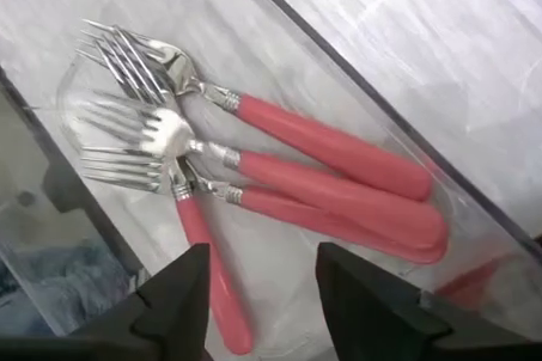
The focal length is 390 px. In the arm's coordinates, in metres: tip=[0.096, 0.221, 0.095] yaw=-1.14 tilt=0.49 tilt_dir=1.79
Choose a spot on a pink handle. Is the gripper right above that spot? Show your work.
Pink handle: pixel (382, 170)
Going straight down, the gripper lands at: (335, 185)
Gap right in the picture ≈ 0.021 m
Gap up in the picture ≈ 0.009 m
Picture right, in the arm's axes = (cos(yaw), sin(yaw)) = (cos(-1.14), sin(-1.14)) = (0.418, -0.909)
Picture up, in the arm's axes = (-sin(yaw), cos(yaw)) = (0.909, 0.418)
Move = gap right · picture right + gap up · picture up = 0.021 · (0.418, -0.909) + 0.009 · (0.909, 0.418) = (0.017, -0.015) m
Goal = tip + move = (0.096, 0.221) + (0.017, -0.015) = (0.113, 0.206) m
Distance to move = √(0.017² + (-0.015)²) = 0.023 m
Lined up (within 0.02 m)? 0.023 ≥ 0.02, so no
